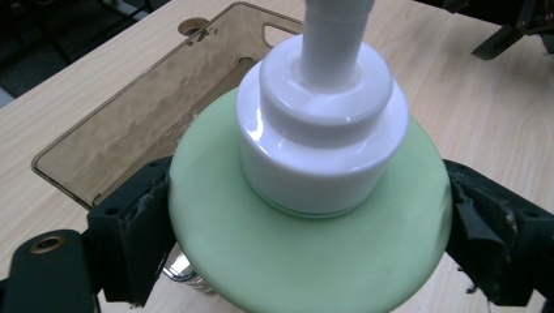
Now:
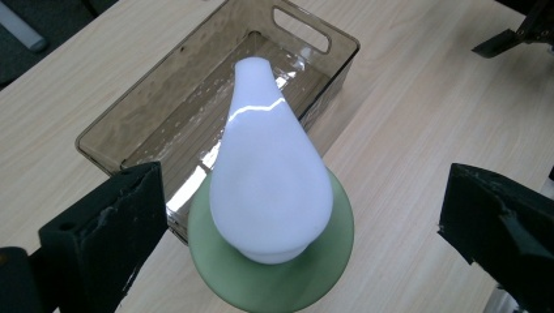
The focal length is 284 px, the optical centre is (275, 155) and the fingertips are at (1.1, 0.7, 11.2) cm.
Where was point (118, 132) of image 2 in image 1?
[93, 156]
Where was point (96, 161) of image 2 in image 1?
[67, 190]
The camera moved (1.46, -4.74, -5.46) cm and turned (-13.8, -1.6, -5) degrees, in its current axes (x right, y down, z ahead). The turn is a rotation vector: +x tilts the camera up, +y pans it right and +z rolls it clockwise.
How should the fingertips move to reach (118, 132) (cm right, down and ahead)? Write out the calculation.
Same point in image 1: (93, 156)
Lens distortion: small
Without the rotation = (93, 156) rotated by (13.8, 1.6, 5) degrees = (101, 71)
Disparity in y = 71 - 132 = -61 px
Pixels from centre = 71 - 155 = -84 px
Depth = (focal length * move down - pixels from centre * move ahead) / disparity = (284 * (-4.74) - (-84) * (-5.46)) / (-61) = (-1346.16 - 458.64) / (-61) = -1804.8 / (-61) = 29.6 cm
Right of the camera: about -16.5 cm
Down from the camera: about -2.5 cm
From the fingertips = (right, down, depth) - fingertips = (-16.5, -2.5, 29.6) - (1.1, 0.7, 11.2) = (-17.6, -3.2, 18.4) cm
Is that point where the fingertips would close? no
